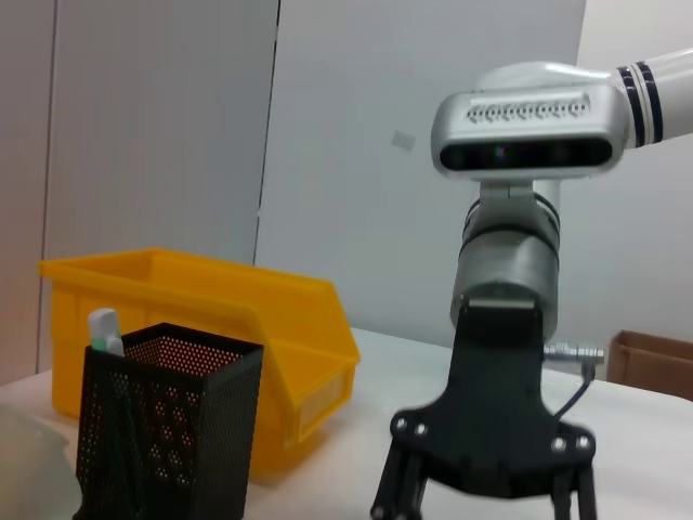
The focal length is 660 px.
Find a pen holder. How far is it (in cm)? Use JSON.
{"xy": [164, 433], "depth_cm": 33.6}
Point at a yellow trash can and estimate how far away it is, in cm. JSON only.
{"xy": [226, 314], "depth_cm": 44.2}
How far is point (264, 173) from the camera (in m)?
0.944
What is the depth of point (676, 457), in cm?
58.5
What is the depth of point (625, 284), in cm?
255.6
